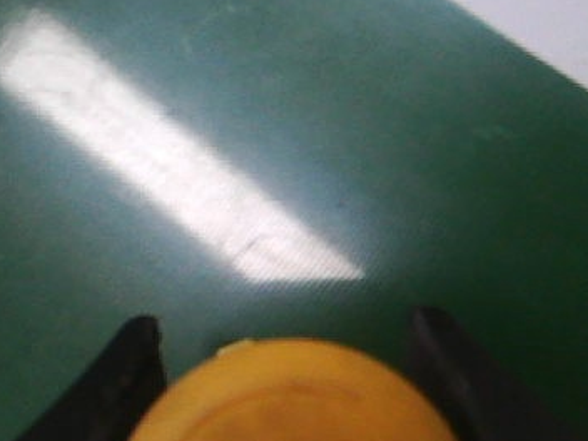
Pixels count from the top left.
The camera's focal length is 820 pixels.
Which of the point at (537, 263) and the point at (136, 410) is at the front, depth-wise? The point at (136, 410) is nearer the lens.
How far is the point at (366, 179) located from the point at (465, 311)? Straight line: 3.1 centimetres.
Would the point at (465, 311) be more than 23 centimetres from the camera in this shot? no
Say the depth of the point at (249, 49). 16.6 centimetres.
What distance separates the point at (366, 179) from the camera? The depth is 16.2 centimetres.
